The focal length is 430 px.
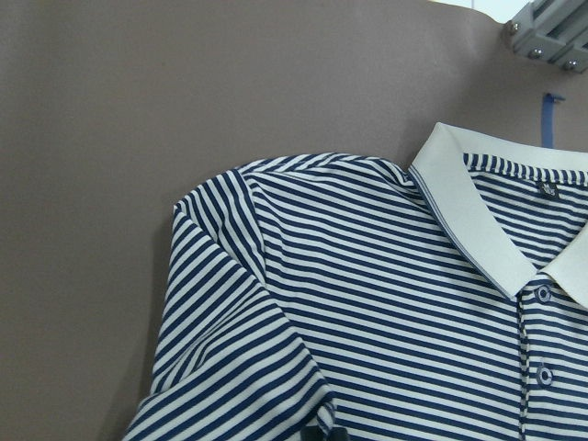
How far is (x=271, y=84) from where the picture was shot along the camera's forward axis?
27.9 cm

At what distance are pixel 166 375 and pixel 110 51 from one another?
192 millimetres

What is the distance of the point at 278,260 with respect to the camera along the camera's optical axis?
0.786 feet

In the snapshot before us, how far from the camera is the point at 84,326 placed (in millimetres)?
213

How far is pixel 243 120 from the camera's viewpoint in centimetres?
26.7

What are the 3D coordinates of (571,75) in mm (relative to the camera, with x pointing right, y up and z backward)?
(223, 119, -342)

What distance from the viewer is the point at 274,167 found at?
256 mm

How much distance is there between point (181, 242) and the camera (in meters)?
0.23

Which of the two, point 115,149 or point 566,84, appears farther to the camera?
point 566,84

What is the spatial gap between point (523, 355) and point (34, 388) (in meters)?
0.27

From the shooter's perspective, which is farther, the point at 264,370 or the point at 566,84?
the point at 566,84

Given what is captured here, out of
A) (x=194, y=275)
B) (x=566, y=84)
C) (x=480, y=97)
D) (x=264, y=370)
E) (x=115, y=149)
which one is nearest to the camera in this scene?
(x=264, y=370)

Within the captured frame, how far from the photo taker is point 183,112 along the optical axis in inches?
10.20

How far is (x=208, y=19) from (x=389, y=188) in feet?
0.53

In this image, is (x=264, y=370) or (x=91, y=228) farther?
(x=91, y=228)

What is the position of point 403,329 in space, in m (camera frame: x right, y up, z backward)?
(0.063, -0.062, -0.247)

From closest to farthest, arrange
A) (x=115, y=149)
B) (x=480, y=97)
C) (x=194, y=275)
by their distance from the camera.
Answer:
1. (x=194, y=275)
2. (x=115, y=149)
3. (x=480, y=97)

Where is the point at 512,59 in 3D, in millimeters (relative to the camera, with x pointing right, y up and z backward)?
(170, 128, -332)

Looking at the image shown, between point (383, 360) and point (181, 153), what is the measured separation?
0.544ft

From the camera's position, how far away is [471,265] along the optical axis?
0.26 meters

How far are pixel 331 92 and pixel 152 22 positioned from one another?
123 mm

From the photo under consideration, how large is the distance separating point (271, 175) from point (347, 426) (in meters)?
0.14

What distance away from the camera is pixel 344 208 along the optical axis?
0.858 ft
